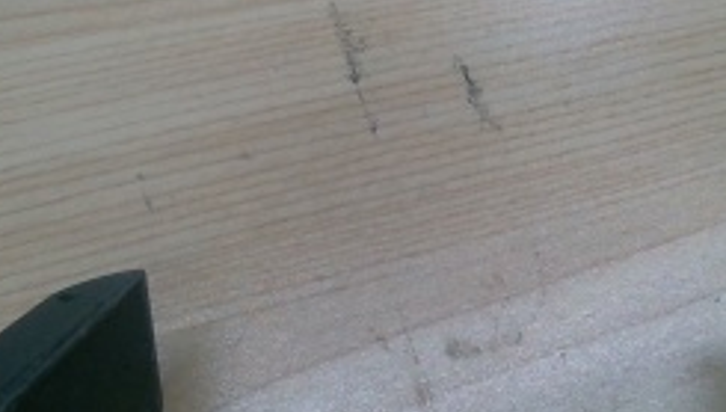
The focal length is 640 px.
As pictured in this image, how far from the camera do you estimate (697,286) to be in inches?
4.05

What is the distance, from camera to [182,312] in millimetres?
105

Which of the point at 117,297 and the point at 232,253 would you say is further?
the point at 232,253

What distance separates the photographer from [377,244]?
0.11 metres

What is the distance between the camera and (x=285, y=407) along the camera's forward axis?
9.6 cm

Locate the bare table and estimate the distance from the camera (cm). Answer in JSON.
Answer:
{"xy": [386, 37], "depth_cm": 13.4}

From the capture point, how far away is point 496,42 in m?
0.13

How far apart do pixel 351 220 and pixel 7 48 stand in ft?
0.27

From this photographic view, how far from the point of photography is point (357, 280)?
107 mm

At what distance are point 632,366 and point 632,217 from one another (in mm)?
27

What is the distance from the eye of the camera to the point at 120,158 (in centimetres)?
12.2

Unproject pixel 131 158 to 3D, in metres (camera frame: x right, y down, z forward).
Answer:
(-0.043, -0.009, 0.122)

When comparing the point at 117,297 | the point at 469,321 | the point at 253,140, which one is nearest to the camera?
the point at 117,297

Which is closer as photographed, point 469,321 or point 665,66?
point 469,321

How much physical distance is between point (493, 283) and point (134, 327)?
0.06 metres

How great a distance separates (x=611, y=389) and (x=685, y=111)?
5.8 cm

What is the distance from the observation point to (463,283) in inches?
4.15

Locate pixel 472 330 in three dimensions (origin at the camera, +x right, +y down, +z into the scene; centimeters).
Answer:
(1.8, 2.0, 10.1)
